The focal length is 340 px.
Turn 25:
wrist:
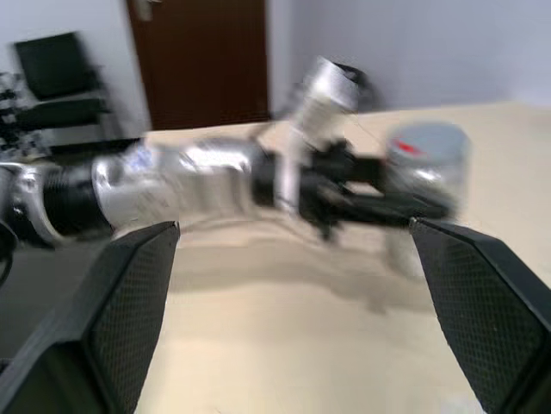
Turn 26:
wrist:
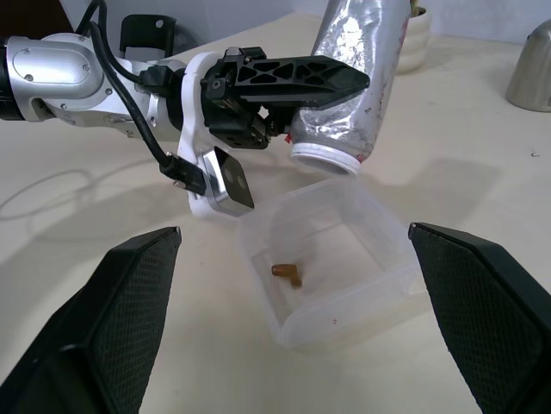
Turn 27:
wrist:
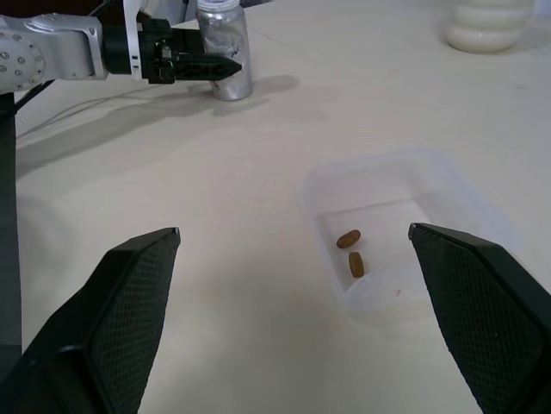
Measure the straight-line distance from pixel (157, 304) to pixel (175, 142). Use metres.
0.308

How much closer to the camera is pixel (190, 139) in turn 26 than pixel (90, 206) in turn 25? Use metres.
0.067

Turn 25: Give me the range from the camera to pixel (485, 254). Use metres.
0.071

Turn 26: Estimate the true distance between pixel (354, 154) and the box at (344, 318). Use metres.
0.110

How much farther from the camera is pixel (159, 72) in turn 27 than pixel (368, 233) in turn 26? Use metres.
0.064

